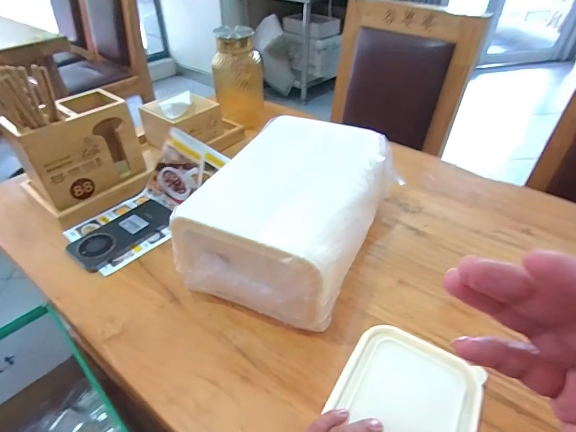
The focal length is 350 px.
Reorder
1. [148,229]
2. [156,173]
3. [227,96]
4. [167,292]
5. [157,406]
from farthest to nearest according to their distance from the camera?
[227,96], [156,173], [148,229], [167,292], [157,406]

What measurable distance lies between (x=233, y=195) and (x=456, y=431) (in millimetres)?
342

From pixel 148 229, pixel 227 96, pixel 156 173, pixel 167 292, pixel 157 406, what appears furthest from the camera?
pixel 227 96

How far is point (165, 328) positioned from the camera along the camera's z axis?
0.445m

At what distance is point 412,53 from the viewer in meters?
1.132

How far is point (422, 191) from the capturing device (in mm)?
688

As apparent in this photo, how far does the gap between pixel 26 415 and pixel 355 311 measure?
576 millimetres

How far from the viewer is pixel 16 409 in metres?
0.592

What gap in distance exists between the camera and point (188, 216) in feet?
1.335

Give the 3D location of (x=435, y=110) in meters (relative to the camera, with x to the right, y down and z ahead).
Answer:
(0.479, -0.343, 1.150)

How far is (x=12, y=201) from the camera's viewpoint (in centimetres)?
63.8

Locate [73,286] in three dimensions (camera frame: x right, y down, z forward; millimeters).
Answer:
(-295, 97, 488)

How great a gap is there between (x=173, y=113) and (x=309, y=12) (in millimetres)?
2218

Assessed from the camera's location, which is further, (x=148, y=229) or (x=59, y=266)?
(x=148, y=229)

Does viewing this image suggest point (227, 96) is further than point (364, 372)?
Yes

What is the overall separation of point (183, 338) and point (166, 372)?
0.043 meters

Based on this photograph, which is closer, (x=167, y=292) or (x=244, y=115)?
(x=167, y=292)

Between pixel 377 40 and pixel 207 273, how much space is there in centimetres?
107.2

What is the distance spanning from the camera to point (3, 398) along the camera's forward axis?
0.528 metres

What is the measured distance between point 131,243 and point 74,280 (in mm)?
91

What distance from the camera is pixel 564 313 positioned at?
145 millimetres

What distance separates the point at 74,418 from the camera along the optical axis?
1.956 feet

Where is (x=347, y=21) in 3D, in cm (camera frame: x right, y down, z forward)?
(20.1, -66.0, 120.5)
